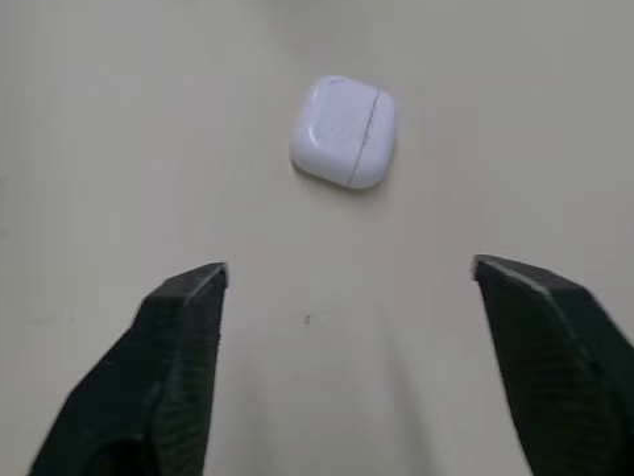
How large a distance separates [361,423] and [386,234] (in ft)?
0.26

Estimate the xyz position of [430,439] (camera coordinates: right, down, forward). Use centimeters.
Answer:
(4.2, 7.5, 19.4)

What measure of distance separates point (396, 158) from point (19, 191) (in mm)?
159

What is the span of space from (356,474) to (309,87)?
16.8cm

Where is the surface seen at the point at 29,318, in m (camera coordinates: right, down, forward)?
(-0.103, 0.029, 0.183)

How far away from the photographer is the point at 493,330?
96mm

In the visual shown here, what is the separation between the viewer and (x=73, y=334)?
7.22 inches

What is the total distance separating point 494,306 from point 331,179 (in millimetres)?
136

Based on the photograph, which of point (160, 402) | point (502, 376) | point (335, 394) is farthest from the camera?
point (335, 394)

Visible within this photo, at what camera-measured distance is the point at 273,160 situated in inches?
8.89

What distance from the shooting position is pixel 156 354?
0.07 m

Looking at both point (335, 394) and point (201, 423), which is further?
point (335, 394)

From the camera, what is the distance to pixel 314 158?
217 millimetres

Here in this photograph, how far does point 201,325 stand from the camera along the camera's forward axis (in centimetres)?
8.1

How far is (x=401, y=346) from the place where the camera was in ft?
0.67

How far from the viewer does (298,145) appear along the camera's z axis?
217mm

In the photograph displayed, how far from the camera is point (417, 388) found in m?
0.20

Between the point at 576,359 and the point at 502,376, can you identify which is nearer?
the point at 576,359

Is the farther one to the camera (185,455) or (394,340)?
(394,340)

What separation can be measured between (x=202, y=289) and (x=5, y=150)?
6.62 inches

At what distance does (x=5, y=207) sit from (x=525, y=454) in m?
0.20

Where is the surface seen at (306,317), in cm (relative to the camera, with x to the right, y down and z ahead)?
(-0.4, 3.1, 20.1)

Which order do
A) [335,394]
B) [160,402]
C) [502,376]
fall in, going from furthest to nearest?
1. [335,394]
2. [502,376]
3. [160,402]
